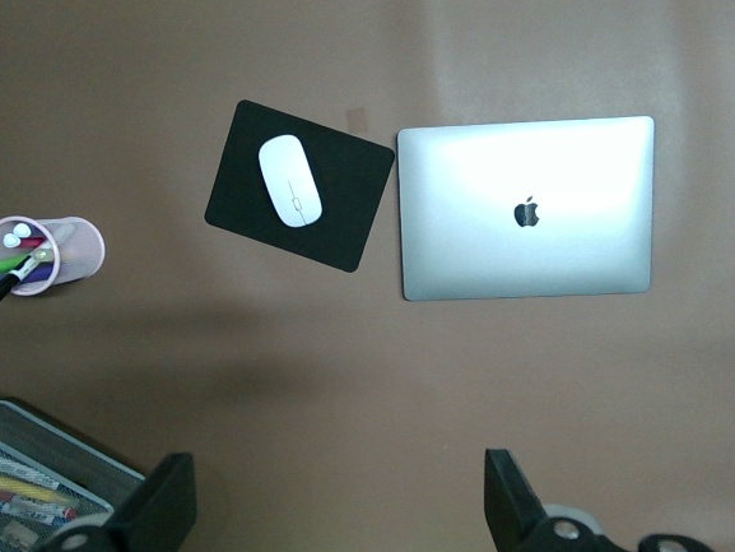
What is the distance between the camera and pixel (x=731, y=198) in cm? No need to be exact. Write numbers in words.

Fifty-eight centimetres.

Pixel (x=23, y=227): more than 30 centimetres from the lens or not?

Yes.

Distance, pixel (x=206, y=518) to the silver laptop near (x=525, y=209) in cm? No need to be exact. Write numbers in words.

Sixty centimetres.

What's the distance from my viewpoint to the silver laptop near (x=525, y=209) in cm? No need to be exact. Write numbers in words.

Sixty centimetres.

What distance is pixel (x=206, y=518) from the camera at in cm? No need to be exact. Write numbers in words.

Sixty-nine centimetres.

